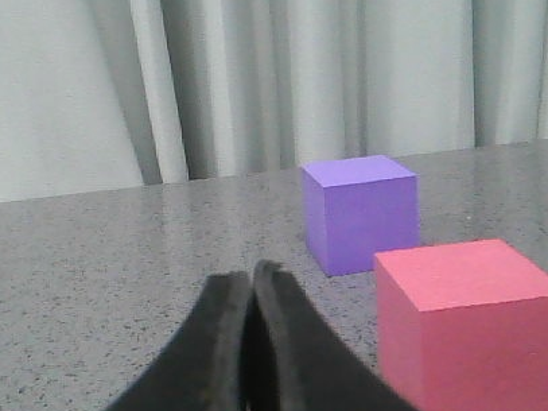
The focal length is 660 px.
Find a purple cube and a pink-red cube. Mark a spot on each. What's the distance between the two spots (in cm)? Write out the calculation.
Purple cube: pixel (362, 198), depth ≈ 41.0 cm
Pink-red cube: pixel (477, 326), depth ≈ 24.8 cm
Offset in the image plane ≈ 4.1 cm
Depth offset = 41.0 - 24.8 = 16.2 cm
Distance = sqrt(offset in the image plane^2 + depth offset^2) = sqrt(4.1^2 + 16.2^2) = 16.7 cm
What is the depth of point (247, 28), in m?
0.67
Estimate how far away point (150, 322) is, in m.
0.38
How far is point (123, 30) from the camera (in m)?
0.65
